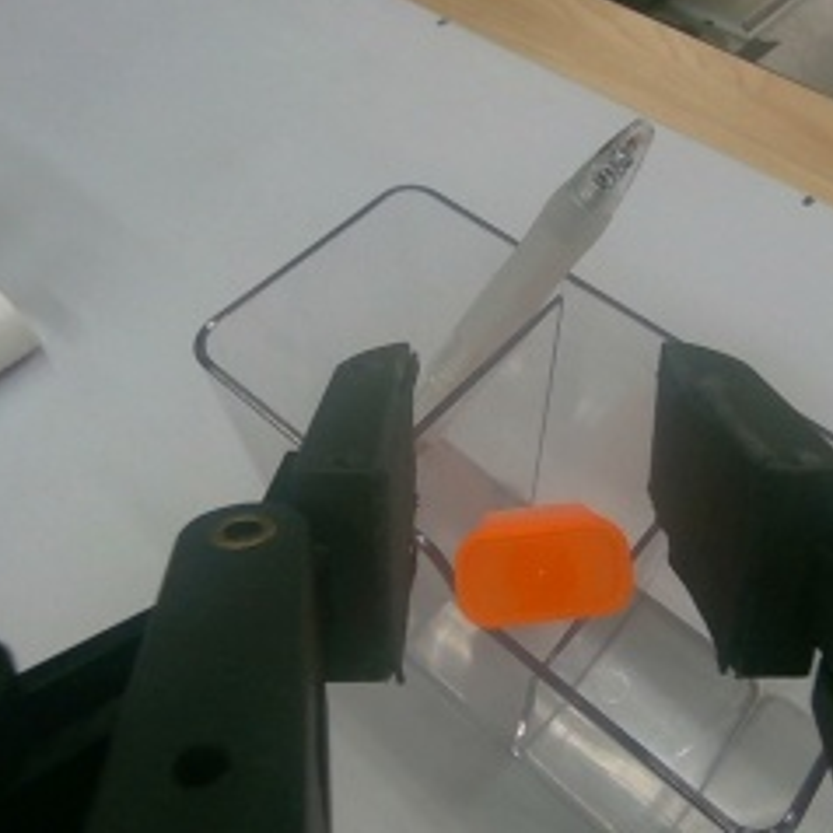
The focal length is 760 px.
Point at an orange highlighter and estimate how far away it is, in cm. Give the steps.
Position in the image: (540, 558)
Edge pixels: (458, 574), (628, 553)
Span in pixels = sqrt((628 - 458)^2 + (574 - 553)^2) = 171 px
Physical span ≈ 2.3 cm
Distance = focal length * physical span / span in pixels = 760 * 2.3 / 171 = 10.2 cm
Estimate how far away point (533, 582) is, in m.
0.102
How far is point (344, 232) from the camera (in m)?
0.156
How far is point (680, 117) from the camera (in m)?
0.376
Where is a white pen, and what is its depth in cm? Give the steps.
Position in the image: (568, 229)
Edge pixels: (515, 250), (558, 286)
Span in pixels = sqrt((558 - 515)^2 + (286 - 250)^2) = 56 px
Physical span ≈ 1.1 cm
Distance = focal length * physical span / span in pixels = 760 * 1.1 / 56 = 14.9 cm
